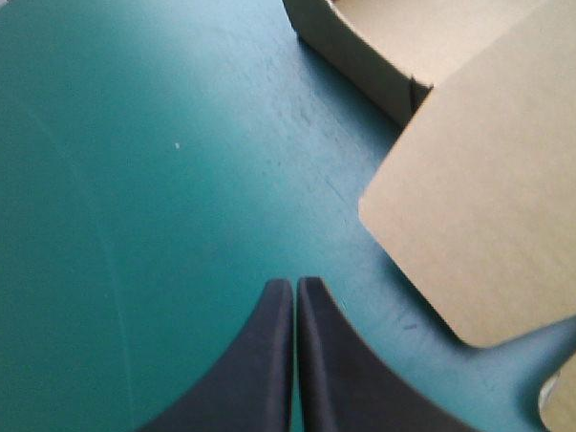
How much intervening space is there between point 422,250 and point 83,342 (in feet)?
0.931

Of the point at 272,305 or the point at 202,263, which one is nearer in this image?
the point at 272,305

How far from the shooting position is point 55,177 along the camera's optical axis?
457mm

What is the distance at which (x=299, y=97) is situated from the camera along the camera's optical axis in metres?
0.420

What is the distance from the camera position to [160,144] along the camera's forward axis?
440 mm

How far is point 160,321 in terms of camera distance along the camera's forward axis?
1.270 feet

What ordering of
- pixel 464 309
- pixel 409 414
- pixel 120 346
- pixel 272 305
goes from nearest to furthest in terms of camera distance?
pixel 409 414 → pixel 272 305 → pixel 464 309 → pixel 120 346

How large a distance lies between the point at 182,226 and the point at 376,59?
8.34 inches

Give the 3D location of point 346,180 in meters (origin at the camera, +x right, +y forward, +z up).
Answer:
(0.048, 0.387, 0.030)

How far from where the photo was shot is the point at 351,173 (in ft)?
1.270

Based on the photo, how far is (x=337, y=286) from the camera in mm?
362

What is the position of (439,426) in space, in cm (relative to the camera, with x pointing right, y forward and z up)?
(1.9, 6.2, -2.6)

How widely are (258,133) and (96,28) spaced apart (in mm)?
239

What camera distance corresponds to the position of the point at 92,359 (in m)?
0.391

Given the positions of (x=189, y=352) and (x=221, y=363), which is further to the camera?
(x=189, y=352)

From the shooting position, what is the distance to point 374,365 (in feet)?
0.261

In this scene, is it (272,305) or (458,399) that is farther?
(458,399)

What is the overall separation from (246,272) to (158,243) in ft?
0.282

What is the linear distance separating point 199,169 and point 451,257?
23.5 cm

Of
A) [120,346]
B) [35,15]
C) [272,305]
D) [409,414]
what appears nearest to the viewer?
[409,414]

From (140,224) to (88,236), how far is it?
2.00 inches

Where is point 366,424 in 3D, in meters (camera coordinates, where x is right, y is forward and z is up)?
(0.010, 0.062, -0.027)

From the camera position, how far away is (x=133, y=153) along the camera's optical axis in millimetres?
444
